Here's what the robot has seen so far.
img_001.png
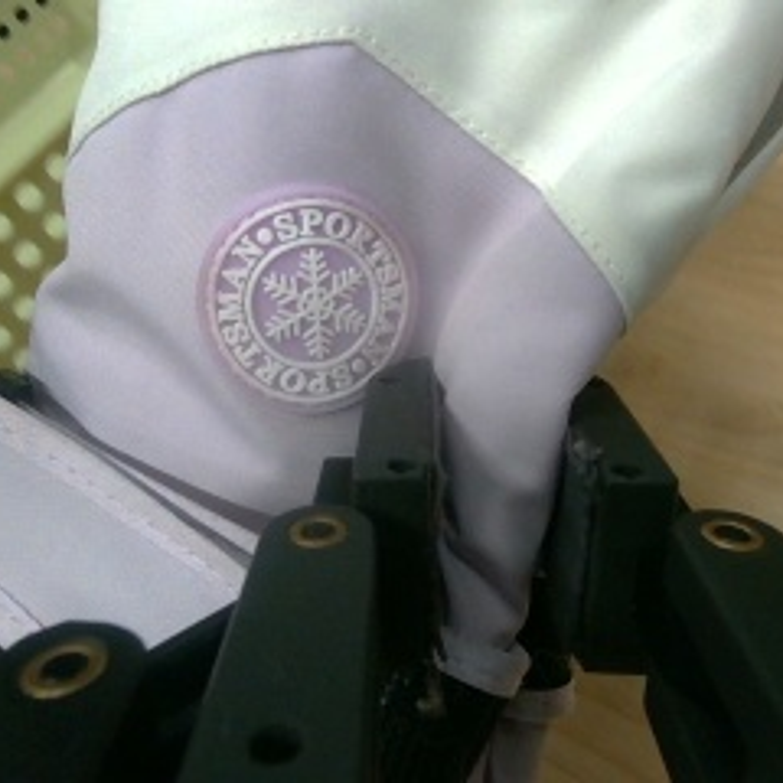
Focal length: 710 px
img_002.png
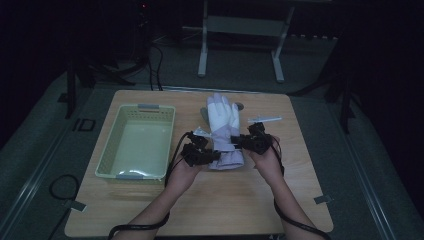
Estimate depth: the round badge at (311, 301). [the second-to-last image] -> The depth is 91 mm.
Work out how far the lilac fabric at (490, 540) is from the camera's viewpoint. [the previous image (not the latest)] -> 89 mm from the camera.
